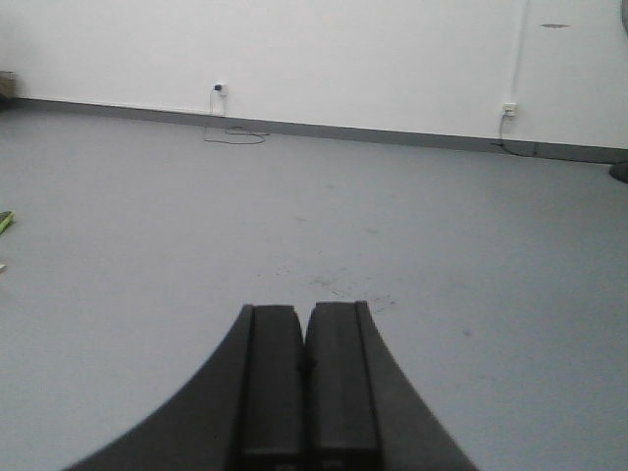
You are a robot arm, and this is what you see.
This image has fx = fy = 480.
What's the depth of the white wall located at 343,59 in this frame?
About 3.40 m.

What's the depth of the spot at pixel 357,219 in this frame?
About 2.32 m.

What's the depth of the spot at pixel 509,36 in this frame?
About 3.02 m.

What's the depth of the spot at pixel 429,218 in this frame?
About 2.33 m.

What's the depth of the spot at pixel 29,161 in this frame?
About 3.14 m.

